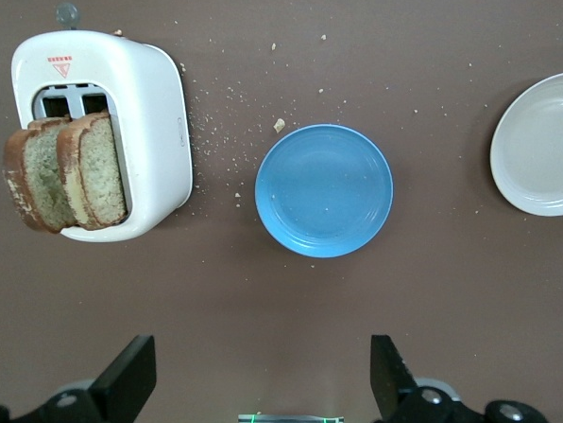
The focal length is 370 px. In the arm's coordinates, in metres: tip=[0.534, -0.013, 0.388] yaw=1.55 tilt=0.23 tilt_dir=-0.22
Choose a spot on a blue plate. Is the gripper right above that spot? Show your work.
Blue plate: pixel (325, 184)
Where the gripper would land: (291, 166)
Offset right in the picture ≈ 0.049 m
Offset up in the picture ≈ -0.028 m
Picture right, in the arm's axes = (cos(yaw), sin(yaw)) = (cos(1.55), sin(1.55)) = (0.021, 1.000)
Picture up, in the arm's axes = (-sin(yaw), cos(yaw)) = (-1.000, 0.021)
Move = offset right · picture right + offset up · picture up = 0.049 · (0.021, 1.000) + (-0.028) · (-1.000, 0.021) = (0.029, 0.048) m
Goal = tip + move = (0.534, -0.013) + (0.029, 0.048) = (0.563, 0.035) m
Distance to move = √(0.029² + 0.048²) = 0.056 m
Lined up (within 0.02 m)? 0.056 ≥ 0.02, so no
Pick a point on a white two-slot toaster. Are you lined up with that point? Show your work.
White two-slot toaster: pixel (77, 73)
Where the gripper would land: (291, 166)
Offset right in the picture ≈ -0.205 m
Offset up in the picture ≈ 0.129 m
Picture right, in the arm's axes = (cos(yaw), sin(yaw)) = (cos(1.55), sin(1.55)) = (0.021, 1.000)
Picture up, in the arm's axes = (-sin(yaw), cos(yaw)) = (-1.000, 0.021)
Move = offset right · picture right + offset up · picture up = -0.205 · (0.021, 1.000) + 0.129 · (-1.000, 0.021) = (-0.133, -0.202) m
Goal = tip + move = (0.534, -0.013) + (-0.133, -0.202) = (0.401, -0.215) m
Distance to move = √((-0.133)² + (-0.202)²) = 0.242 m
Lined up (within 0.02 m)? 0.242 ≥ 0.02, so no
